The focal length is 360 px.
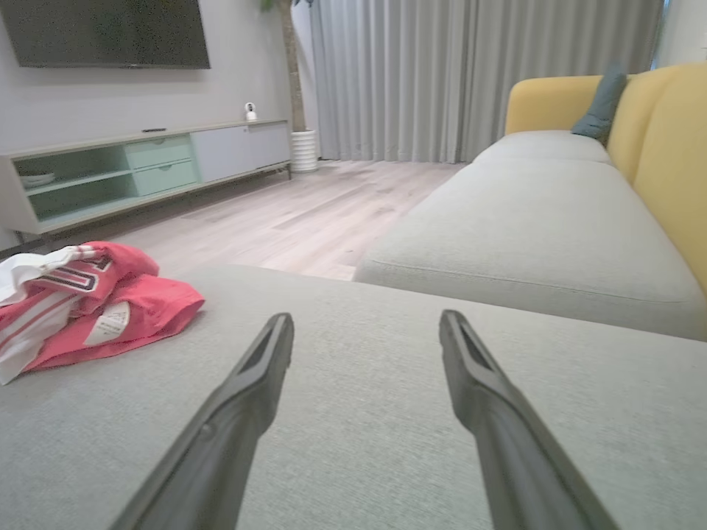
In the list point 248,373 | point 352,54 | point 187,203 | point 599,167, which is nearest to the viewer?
point 248,373

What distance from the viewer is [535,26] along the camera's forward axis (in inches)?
119.76

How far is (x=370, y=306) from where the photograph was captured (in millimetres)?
430

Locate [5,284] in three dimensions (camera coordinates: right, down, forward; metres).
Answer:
(-0.360, 0.020, 0.369)

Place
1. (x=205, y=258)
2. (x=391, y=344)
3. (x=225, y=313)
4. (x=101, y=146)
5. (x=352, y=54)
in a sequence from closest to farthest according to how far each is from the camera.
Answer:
(x=391, y=344) < (x=225, y=313) < (x=205, y=258) < (x=101, y=146) < (x=352, y=54)

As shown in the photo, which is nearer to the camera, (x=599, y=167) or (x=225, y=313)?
(x=225, y=313)

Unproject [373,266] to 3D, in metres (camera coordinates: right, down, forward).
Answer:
(0.036, 0.004, 0.674)

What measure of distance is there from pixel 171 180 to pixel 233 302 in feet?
7.12

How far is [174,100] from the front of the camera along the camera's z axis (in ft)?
8.65

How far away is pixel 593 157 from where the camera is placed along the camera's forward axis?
4.725 ft

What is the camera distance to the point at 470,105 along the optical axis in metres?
3.48

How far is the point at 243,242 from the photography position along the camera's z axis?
72.85 inches

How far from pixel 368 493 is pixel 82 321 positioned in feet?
1.16

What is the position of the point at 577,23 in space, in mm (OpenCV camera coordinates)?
(1775, -1913, 2906)

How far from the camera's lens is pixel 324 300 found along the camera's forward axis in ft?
1.49

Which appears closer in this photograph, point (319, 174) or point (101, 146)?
point (101, 146)

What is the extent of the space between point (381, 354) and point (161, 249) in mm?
1804

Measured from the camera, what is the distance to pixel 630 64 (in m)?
2.83

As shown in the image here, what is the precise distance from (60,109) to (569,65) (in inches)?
142.26

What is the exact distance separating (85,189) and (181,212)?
0.54 meters

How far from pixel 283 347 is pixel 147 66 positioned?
2.90 meters

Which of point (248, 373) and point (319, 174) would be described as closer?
point (248, 373)

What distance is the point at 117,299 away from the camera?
39.1cm
